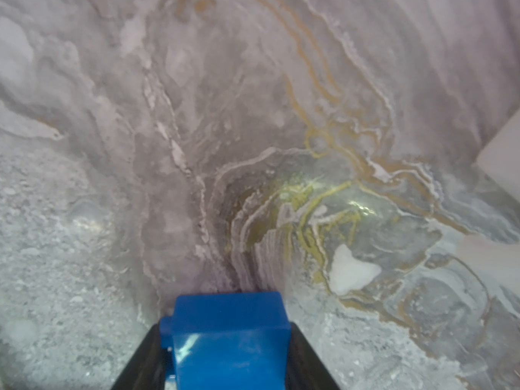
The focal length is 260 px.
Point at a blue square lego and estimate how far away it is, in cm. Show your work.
Location: (230, 331)
Endpoints: (172, 349), (288, 344)
Apparent size = √((288 - 172)² + (349 - 344)²) = 116 px
True size ≈ 3.7 cm
Distance = focal length × true size / apparent size = 260 × 3.7 / 116 = 8.3 cm
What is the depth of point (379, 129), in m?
0.08
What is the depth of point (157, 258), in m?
0.09
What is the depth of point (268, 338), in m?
0.08
